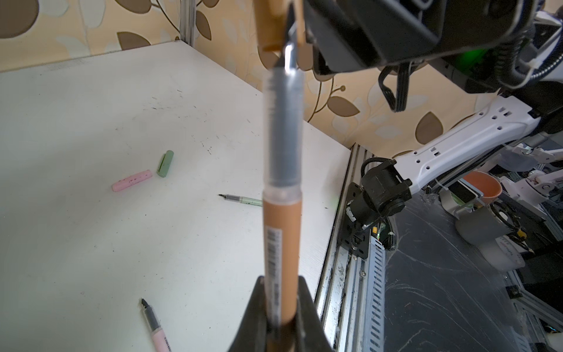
### The loose cap seen at column 131, row 180 — depth?
Its depth is about 33.1 cm.

### The point at column 425, row 208 — depth?
Its depth is about 61.8 cm.

### The point at column 440, row 304 — depth?
Its depth is about 41.8 cm.

### The point at column 88, row 113 — depth?
Its depth is about 38.8 cm.

### The point at column 135, row 290 — depth?
Its depth is about 25.7 cm.

### The point at column 307, row 302 — depth?
Its depth is about 7.4 cm.

